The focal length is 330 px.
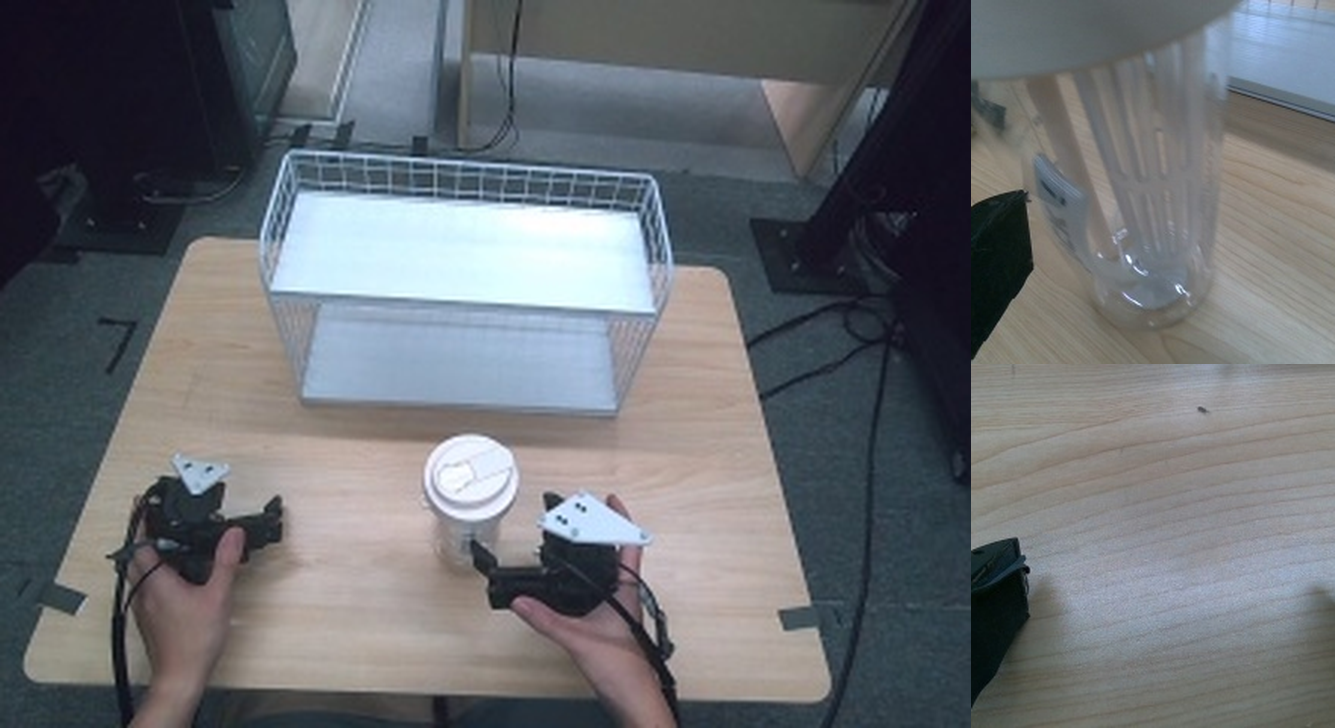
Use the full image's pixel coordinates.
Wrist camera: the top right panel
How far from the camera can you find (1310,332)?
0.157 m

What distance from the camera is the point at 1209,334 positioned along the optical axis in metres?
0.163

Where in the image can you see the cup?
[1139,188]

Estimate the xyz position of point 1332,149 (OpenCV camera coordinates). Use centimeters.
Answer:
(12.7, -2.3, 23.1)

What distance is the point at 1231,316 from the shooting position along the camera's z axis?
16.7 centimetres

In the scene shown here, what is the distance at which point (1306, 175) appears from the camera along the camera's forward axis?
21.8 centimetres

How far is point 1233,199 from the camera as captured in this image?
8.41 inches

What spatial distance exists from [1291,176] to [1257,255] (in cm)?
6.6

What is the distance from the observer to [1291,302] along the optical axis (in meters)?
0.167

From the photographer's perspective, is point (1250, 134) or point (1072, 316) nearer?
point (1072, 316)

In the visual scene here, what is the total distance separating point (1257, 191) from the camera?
215 millimetres

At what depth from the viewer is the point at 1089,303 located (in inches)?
7.19

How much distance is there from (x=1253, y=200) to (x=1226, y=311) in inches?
2.92

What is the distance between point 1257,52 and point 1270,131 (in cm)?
11.0

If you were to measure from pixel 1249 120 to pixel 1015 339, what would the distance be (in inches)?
8.61

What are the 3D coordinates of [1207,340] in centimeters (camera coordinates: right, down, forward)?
(2.7, 7.8, 16.1)

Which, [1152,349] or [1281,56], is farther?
[1281,56]
